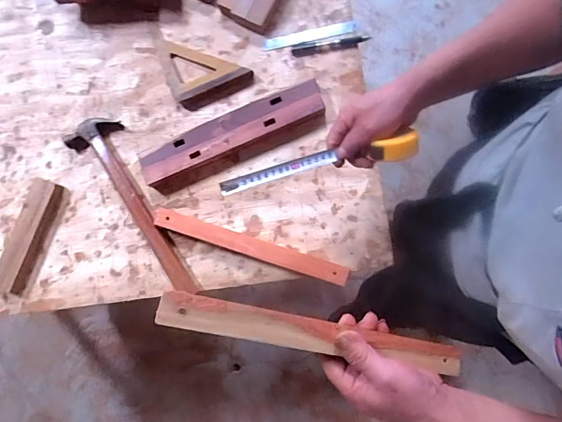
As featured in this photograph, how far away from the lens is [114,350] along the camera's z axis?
4.550ft

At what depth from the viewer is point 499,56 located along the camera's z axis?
431mm

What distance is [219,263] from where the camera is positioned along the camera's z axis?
0.656 metres

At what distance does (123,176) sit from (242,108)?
24.0cm

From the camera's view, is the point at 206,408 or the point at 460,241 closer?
the point at 460,241

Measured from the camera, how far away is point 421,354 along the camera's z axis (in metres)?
0.421

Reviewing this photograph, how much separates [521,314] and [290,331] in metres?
0.203

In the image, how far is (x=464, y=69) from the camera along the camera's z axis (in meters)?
0.444

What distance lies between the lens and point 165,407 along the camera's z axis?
1359mm

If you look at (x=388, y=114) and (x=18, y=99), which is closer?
(x=388, y=114)

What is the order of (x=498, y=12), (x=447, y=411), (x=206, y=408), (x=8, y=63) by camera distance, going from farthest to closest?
(x=206, y=408)
(x=8, y=63)
(x=498, y=12)
(x=447, y=411)

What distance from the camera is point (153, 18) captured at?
2.332ft

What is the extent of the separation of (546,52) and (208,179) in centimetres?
49.7

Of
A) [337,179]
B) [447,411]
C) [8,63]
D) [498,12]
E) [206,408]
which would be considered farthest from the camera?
[206,408]

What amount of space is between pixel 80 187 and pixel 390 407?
0.607 metres

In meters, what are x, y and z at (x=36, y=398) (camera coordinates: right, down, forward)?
(-0.872, 0.666, 1.385)

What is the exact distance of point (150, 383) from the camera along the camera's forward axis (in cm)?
137.6

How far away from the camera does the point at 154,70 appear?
0.700m

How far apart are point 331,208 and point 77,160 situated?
46.0 cm

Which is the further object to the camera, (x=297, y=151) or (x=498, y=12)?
(x=297, y=151)

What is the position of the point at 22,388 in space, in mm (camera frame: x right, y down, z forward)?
(-927, 634, 1395)

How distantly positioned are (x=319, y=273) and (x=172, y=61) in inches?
17.86

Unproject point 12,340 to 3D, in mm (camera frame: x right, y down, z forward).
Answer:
(-989, 475, 1431)
